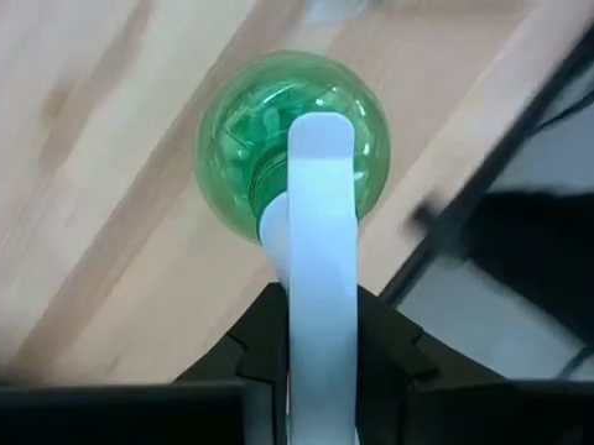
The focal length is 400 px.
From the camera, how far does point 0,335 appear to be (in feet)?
0.710

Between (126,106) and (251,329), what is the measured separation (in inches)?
6.96

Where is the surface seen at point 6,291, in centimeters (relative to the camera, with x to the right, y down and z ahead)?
(-16.3, 3.9, 21.2)

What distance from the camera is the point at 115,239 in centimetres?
22.4

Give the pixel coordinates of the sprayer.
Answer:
[291,155]

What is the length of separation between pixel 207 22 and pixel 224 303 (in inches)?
6.50

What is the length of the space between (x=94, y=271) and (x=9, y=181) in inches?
2.58

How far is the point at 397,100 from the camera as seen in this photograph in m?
0.257

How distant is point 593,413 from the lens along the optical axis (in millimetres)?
37

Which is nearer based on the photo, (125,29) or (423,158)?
(125,29)

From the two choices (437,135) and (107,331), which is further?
(437,135)

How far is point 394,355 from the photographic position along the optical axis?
6.6 cm

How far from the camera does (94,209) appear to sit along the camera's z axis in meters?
0.216

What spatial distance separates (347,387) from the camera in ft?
0.262

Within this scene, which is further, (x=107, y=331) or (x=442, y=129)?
(x=442, y=129)

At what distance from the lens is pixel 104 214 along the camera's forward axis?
0.219m

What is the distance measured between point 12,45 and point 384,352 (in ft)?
0.726

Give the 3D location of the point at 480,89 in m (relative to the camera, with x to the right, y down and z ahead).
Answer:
(0.121, -0.088, 0.273)
